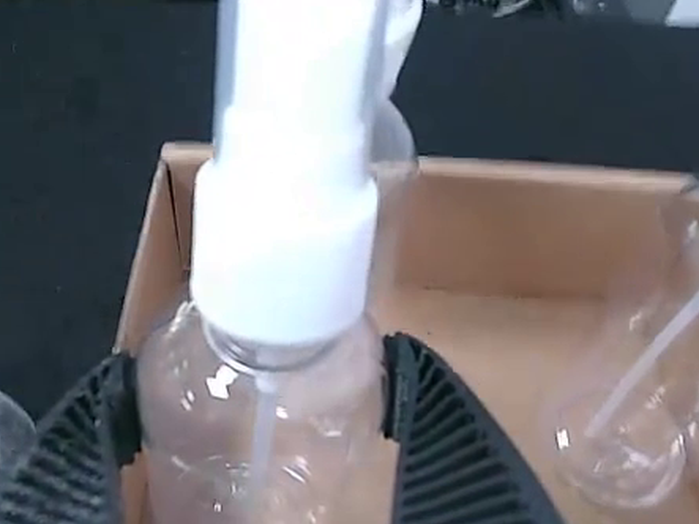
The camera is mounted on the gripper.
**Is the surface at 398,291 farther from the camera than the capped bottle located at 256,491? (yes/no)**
Yes

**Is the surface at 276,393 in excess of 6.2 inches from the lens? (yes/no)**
No

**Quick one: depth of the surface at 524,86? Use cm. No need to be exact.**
31 centimeters

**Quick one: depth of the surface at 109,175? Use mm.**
257 millimeters

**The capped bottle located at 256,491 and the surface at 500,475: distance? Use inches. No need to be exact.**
2 inches

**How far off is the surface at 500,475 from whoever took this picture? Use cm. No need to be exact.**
10 centimeters

